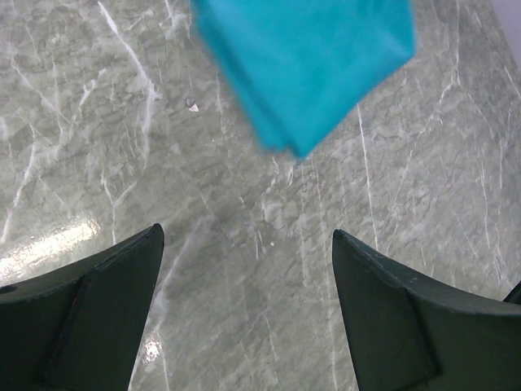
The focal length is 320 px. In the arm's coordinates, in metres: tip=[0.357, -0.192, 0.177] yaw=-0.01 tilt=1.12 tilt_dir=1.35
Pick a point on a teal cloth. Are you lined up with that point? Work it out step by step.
Teal cloth: pixel (299, 61)
Where the gripper would land if lowered straight down: (184, 247)
Error right in the picture ≈ 0.115 m
Error up in the picture ≈ 0.215 m
Picture right, in the arm's axes = (cos(yaw), sin(yaw)) = (cos(-0.01), sin(-0.01)) = (1.000, -0.010)
Picture up, in the arm's axes = (-sin(yaw), cos(yaw)) = (0.010, 1.000)
Move = error right · picture right + error up · picture up = 0.115 · (1.000, -0.010) + 0.215 · (0.010, 1.000) = (0.117, 0.214) m
Target = tip + move = (0.357, -0.192) + (0.117, 0.214) = (0.474, 0.022) m
Length of the move = √(0.117² + 0.214²) = 0.244 m
Lined up (within 0.02 m)? 0.244 ≥ 0.02, so no
